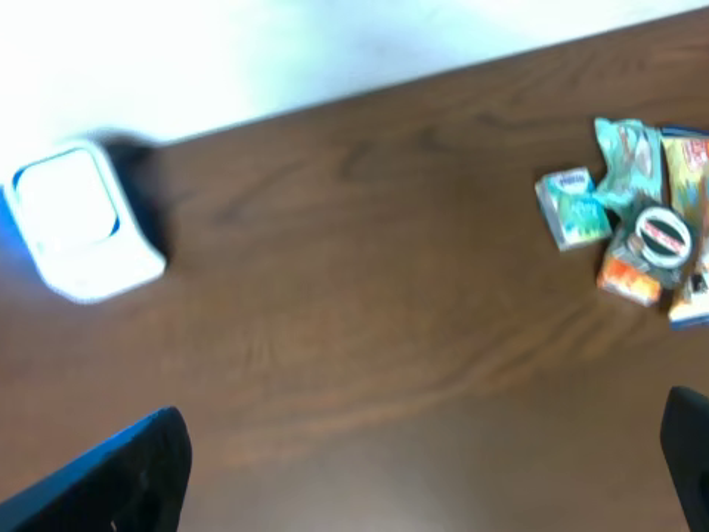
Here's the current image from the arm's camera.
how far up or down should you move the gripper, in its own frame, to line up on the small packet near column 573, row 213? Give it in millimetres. The gripper should go 80 mm down.
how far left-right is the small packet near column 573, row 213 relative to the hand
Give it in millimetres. My estimate is 156 mm to the right.
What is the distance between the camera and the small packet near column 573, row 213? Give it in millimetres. Its depth is about 473 mm.
